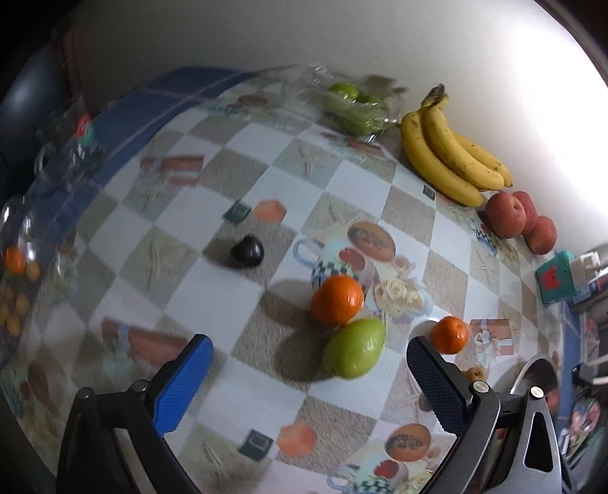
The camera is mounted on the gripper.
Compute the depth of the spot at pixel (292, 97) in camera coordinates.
28.8 cm

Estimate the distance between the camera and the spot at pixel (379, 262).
21.8 cm

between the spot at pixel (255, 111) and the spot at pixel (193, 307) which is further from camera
the spot at pixel (255, 111)

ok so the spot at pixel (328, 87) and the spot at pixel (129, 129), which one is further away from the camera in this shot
the spot at pixel (328, 87)

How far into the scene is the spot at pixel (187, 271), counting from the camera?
18.2 cm

